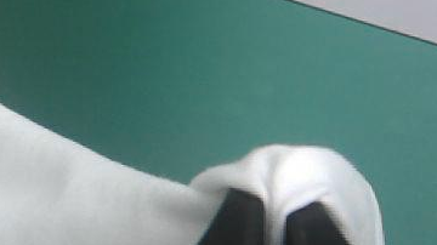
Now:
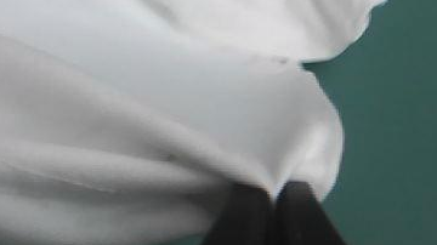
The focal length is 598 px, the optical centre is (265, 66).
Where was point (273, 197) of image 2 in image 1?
on the gripper
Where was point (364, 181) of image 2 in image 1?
out of view
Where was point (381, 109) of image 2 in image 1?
out of view
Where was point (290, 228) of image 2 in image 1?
on the gripper
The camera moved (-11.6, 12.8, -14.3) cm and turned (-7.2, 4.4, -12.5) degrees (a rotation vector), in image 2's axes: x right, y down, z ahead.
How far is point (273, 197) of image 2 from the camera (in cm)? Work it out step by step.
Same point in image 1: it moves with the camera, so can't triangulate
Estimated depth ≈ 10.9 cm
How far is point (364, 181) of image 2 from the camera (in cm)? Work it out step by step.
Same point in image 1: out of view, so can't triangulate
Estimated depth ≈ 47.7 cm
